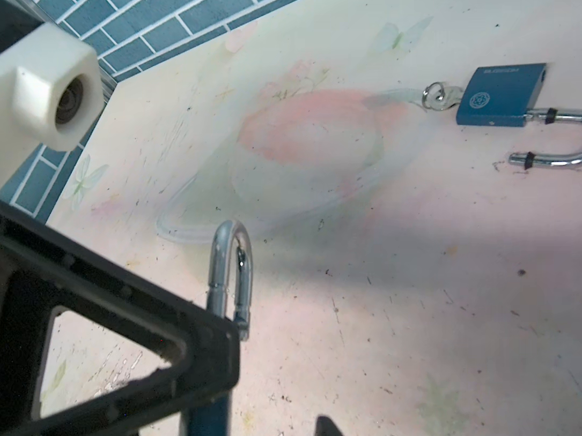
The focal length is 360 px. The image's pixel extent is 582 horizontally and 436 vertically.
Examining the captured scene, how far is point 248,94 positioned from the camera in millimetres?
408

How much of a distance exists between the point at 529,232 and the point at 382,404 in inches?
4.46

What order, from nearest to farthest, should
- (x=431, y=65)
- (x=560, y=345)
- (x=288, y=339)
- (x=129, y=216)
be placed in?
(x=560, y=345), (x=288, y=339), (x=431, y=65), (x=129, y=216)

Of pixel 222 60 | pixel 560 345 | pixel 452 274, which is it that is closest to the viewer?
pixel 560 345

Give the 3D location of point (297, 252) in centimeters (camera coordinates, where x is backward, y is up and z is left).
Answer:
(-27.6, -2.5, -0.2)

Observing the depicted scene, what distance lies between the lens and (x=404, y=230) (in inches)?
9.71

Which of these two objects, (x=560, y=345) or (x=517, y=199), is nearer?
(x=560, y=345)

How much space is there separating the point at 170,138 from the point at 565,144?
376 millimetres

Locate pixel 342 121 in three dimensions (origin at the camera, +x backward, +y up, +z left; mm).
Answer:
(-318, 74, -39)

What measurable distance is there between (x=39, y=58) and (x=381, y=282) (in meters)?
0.206

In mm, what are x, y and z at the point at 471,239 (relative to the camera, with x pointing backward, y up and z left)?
(-227, -12, -96)

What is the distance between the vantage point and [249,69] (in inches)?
16.93

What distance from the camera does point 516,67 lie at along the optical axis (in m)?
0.252

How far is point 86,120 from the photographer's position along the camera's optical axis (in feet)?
0.393

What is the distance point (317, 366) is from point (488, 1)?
276mm

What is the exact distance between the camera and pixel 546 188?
223 mm

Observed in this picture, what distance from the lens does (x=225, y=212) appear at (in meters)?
0.335

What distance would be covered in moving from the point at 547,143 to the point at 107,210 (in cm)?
44.4

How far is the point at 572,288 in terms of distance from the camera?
197mm

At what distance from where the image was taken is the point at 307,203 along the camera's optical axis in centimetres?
29.3

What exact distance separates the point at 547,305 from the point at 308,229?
13.9 centimetres

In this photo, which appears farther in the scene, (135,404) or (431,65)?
(431,65)

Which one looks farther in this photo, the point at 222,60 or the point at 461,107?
the point at 222,60
